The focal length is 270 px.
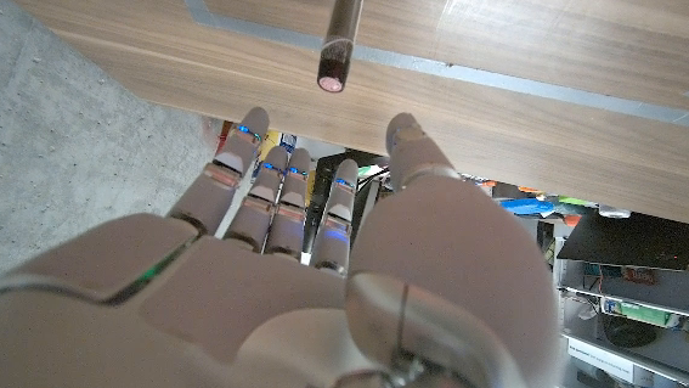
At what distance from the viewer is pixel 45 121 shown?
336mm

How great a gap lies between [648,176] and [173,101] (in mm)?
712

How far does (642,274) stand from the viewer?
1834 millimetres

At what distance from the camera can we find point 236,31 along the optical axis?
9.98 inches

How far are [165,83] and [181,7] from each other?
19.0 centimetres

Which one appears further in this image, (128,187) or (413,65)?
(128,187)

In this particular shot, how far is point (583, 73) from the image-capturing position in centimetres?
22.6

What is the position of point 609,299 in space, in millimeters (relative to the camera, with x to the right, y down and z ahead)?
(1661, 615, 1764)

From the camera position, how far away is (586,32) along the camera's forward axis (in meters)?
0.191

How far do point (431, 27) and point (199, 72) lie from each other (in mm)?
288

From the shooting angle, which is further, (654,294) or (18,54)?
(654,294)

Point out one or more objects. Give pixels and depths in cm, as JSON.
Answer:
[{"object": "lipstick", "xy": [342, 29], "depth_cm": 16.0}]

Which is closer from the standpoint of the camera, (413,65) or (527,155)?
(413,65)

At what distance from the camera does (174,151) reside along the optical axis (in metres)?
0.620

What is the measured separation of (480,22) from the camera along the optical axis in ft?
0.647

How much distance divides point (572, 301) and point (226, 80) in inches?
106.60

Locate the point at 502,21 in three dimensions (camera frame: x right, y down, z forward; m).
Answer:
(0.110, -0.112, 0.193)

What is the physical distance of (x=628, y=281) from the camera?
6.202ft
